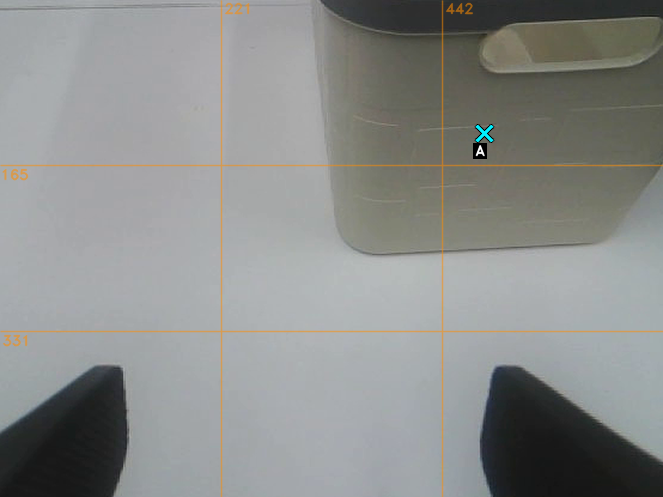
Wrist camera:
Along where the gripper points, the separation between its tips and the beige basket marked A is 0.251m.
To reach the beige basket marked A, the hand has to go right.
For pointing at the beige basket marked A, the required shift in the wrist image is up.
